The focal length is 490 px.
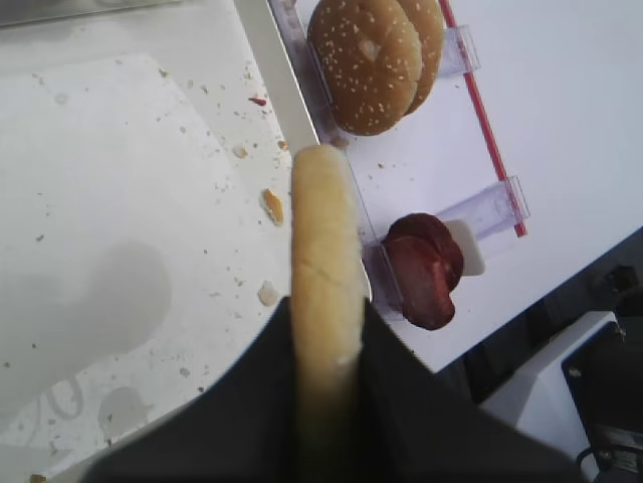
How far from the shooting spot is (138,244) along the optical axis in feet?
0.87

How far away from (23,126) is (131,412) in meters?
0.15

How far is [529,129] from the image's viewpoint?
1.466 feet

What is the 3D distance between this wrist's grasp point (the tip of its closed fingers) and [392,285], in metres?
0.20

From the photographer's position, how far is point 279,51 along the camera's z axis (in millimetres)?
301

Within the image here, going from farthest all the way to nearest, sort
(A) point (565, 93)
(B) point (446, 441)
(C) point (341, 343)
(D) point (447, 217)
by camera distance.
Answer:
1. (A) point (565, 93)
2. (D) point (447, 217)
3. (C) point (341, 343)
4. (B) point (446, 441)

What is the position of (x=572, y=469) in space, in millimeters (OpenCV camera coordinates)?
(26, 26, 52)

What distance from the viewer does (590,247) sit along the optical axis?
0.47 m

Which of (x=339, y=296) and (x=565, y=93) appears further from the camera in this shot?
(x=565, y=93)

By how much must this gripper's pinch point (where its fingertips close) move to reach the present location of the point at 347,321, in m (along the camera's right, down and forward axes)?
(0.003, -0.009, -0.032)

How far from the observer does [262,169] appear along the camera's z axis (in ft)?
1.01

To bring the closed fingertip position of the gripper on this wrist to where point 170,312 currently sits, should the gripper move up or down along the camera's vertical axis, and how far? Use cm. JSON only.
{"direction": "down", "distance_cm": 2.3}

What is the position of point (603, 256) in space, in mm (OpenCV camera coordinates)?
(276, 37, 488)

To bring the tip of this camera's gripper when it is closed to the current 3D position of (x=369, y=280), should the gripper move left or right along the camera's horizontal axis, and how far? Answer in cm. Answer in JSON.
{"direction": "right", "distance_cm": 2.8}

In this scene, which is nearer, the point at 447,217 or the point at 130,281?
the point at 130,281

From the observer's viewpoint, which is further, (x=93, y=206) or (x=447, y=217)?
(x=447, y=217)

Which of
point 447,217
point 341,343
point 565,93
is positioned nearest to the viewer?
point 341,343

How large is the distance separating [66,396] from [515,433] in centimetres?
23.7

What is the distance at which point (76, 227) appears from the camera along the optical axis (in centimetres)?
25.1

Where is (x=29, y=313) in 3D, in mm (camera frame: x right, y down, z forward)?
(-139, 45, 236)

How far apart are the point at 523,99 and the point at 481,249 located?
0.15m

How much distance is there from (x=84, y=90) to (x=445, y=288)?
0.23 metres

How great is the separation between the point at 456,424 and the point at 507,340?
39.2 cm

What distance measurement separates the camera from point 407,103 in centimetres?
28.1

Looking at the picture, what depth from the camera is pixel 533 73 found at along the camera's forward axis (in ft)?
1.51

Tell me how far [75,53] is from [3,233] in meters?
0.10

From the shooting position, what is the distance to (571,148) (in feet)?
1.56
